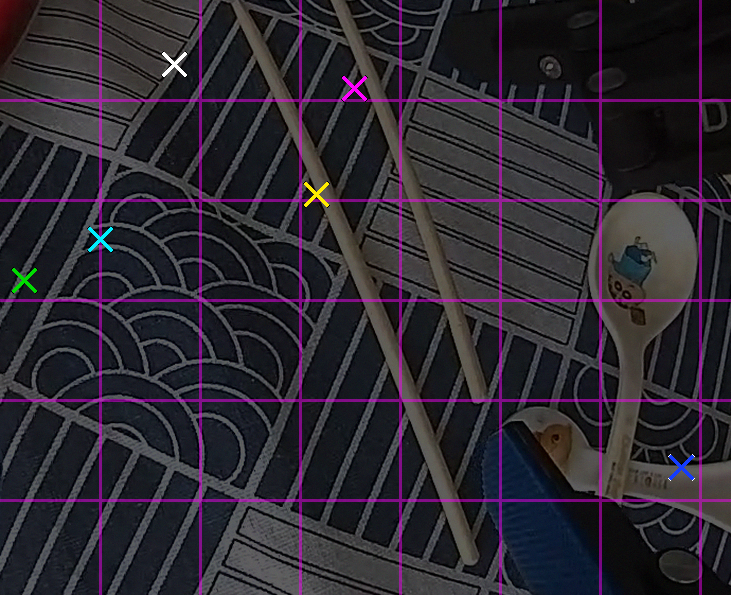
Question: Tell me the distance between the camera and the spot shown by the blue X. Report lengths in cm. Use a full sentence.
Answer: In camera coordinates, the spot shown by the blue X has a depth of 19 centimetres.

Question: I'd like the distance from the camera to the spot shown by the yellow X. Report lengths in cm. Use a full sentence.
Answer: The camera sees the spot shown by the yellow X at a depth of 19 centimetres.

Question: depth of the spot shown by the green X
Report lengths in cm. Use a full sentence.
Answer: Judging by eye, the spot shown by the green X is 17 centimetres from the camera.

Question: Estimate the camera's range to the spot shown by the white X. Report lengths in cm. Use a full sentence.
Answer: The distance from the camera to the spot shown by the white X is 20 centimetres.

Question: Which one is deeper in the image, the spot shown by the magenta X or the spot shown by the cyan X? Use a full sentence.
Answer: Measured from the camera, the farther of the spot shown by the cyan X and the spot shown by the magenta X is the spot shown by the magenta X.

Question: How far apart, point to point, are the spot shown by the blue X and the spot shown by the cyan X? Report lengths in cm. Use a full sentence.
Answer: The spot shown by the cyan X lies at a distance from the spot shown by the blue X of about 19 centimetres.

